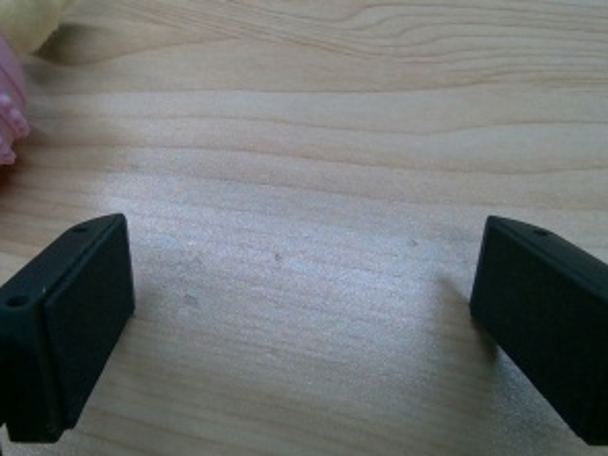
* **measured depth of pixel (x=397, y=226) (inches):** 4.4
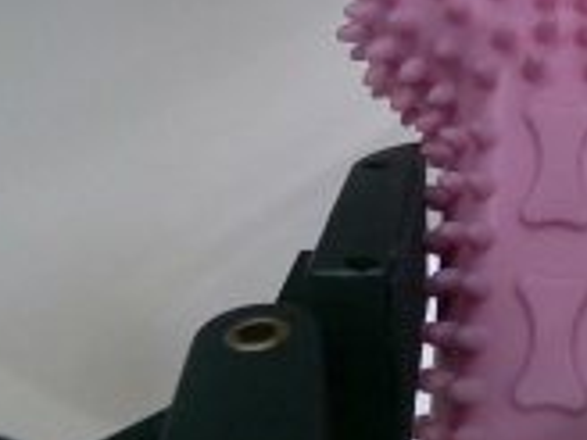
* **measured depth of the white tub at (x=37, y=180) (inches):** 8.5
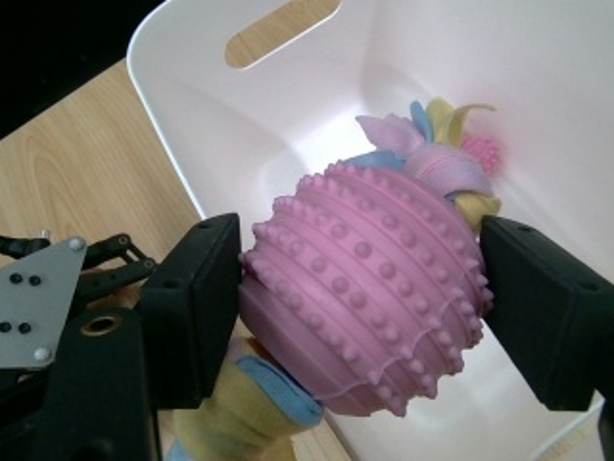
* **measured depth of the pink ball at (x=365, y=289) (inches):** 3.0
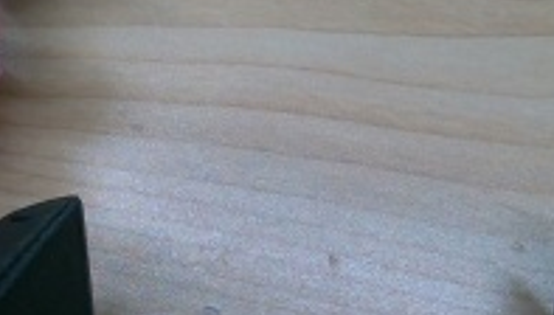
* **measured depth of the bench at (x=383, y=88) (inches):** 4.9
